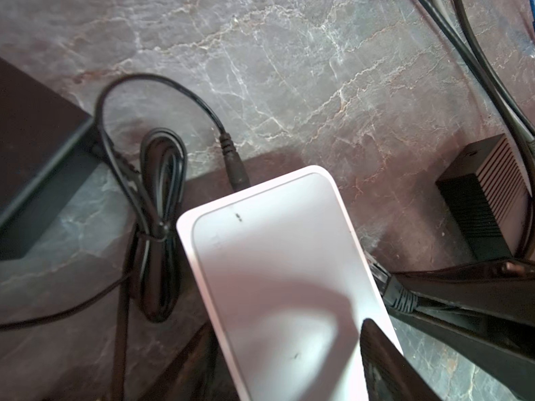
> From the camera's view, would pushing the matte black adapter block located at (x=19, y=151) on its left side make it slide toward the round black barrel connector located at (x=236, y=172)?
Yes
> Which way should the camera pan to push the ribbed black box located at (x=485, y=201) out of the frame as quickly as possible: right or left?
Left
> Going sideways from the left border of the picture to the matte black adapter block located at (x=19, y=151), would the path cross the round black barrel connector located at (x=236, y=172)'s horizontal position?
No
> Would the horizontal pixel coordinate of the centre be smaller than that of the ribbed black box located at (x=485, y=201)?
Yes
